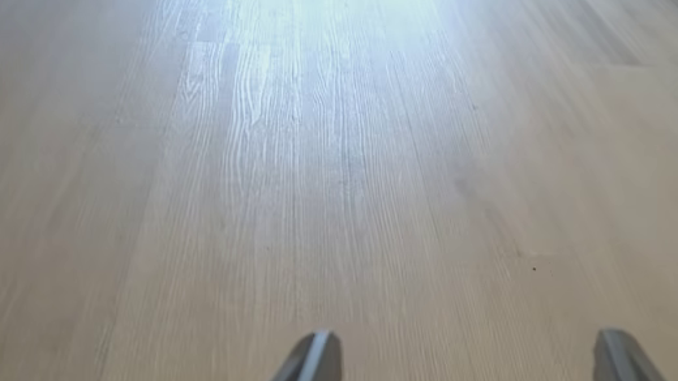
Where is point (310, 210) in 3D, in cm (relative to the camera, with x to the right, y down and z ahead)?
(-3.5, 2.8, 87.3)

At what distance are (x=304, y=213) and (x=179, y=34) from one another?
1.861 ft

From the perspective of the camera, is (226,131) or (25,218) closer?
(25,218)

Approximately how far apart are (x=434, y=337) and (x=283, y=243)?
234 mm

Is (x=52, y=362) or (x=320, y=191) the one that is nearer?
(x=52, y=362)

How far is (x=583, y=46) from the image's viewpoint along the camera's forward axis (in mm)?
1335

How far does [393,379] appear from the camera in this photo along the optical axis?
64.6 centimetres

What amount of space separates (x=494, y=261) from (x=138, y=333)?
41.0 cm

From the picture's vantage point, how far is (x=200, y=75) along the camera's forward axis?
1164 millimetres

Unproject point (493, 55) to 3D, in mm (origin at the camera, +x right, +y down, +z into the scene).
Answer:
(305, -270, 1279)

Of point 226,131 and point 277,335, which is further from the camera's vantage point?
point 226,131

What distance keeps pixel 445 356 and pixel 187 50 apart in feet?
2.601

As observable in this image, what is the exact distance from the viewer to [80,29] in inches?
50.71

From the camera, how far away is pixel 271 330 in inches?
27.82

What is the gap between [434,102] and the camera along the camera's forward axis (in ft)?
3.674

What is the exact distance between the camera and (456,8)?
1.460 meters

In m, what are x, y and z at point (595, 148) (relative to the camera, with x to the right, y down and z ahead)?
(0.418, -0.075, 1.014)

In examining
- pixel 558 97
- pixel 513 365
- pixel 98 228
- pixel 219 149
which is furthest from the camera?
pixel 558 97

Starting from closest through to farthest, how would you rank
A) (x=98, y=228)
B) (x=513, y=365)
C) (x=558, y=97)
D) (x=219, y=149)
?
(x=513, y=365) → (x=98, y=228) → (x=219, y=149) → (x=558, y=97)

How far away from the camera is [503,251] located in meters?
0.804

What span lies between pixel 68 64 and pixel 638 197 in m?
0.937

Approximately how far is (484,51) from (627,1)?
0.567 meters

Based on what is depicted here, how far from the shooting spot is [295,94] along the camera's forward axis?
3.686ft
